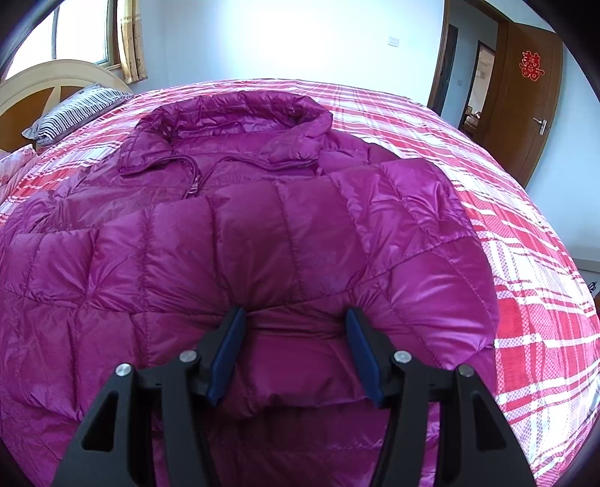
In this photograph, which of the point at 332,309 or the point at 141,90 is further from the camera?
the point at 141,90

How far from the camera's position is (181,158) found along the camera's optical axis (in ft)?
0.634

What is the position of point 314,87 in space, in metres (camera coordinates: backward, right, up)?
(-0.720, 0.081, 0.662)

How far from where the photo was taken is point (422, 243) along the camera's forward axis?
5.07 inches

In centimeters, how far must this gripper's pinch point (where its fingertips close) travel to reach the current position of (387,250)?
6.8

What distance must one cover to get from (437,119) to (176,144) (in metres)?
0.769

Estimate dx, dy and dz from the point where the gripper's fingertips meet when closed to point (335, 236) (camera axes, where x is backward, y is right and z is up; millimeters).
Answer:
(-6, 24, 48)

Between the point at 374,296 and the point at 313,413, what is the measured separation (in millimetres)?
68

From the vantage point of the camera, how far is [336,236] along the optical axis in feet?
0.443

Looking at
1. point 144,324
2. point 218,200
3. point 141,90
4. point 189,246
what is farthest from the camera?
point 141,90

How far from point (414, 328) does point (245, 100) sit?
0.911 ft

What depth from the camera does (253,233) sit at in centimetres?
12.8

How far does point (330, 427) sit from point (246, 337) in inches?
2.31

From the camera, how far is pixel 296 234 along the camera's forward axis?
0.433 feet

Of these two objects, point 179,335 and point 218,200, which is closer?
point 179,335

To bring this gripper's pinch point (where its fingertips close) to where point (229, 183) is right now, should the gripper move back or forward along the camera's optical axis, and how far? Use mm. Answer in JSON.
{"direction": "forward", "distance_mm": 51}

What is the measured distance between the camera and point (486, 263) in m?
0.116

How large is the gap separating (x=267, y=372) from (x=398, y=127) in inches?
19.53

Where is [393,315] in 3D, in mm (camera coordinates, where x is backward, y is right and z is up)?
(-111, 53, -32)

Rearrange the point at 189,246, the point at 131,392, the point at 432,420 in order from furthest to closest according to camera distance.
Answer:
the point at 189,246, the point at 432,420, the point at 131,392

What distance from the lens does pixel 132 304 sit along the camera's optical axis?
9.8 centimetres

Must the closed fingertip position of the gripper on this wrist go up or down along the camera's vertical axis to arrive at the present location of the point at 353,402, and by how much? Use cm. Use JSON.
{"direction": "down", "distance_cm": 2.9}

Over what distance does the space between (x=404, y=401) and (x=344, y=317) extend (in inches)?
2.51

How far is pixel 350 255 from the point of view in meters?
0.129

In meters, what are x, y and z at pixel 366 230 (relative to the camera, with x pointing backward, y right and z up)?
(-0.138, 0.046, 0.016)

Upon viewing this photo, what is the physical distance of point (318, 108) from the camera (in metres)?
0.204

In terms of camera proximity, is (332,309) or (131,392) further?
(332,309)
